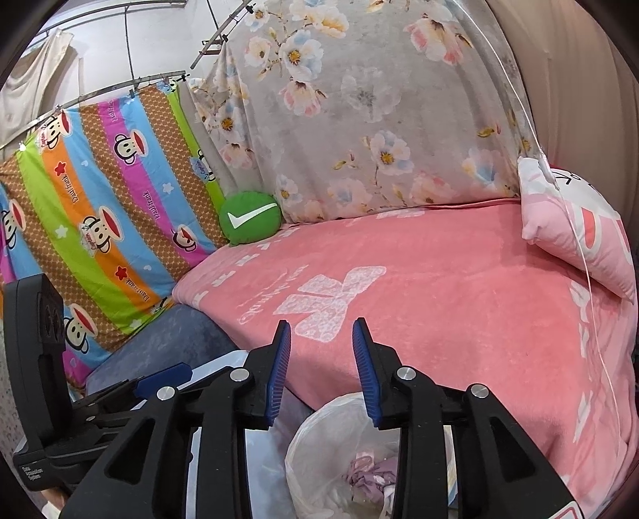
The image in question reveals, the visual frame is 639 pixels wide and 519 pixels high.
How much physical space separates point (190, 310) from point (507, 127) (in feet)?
4.452

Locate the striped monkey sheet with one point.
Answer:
(100, 224)

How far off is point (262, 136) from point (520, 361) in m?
1.236

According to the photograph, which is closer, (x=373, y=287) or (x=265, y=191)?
(x=373, y=287)

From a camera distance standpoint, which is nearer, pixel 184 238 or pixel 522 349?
pixel 522 349

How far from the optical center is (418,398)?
2.71 inches

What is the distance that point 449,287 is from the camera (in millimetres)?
465

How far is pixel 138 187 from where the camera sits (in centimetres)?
89.3

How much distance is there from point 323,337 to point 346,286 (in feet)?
0.568

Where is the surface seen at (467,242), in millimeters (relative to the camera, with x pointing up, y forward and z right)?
(67, 563, 379)

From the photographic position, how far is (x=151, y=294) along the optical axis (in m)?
1.005

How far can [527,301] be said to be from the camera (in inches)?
13.07

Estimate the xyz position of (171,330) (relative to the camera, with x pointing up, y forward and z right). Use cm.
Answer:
(-25.7, 86.7, -61.8)

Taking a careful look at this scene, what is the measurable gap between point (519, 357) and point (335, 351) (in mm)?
324

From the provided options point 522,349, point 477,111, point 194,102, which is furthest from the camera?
point 194,102

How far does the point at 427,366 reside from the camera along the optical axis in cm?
33.8

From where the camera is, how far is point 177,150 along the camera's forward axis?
1041 millimetres

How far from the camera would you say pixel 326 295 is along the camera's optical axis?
2.018 ft
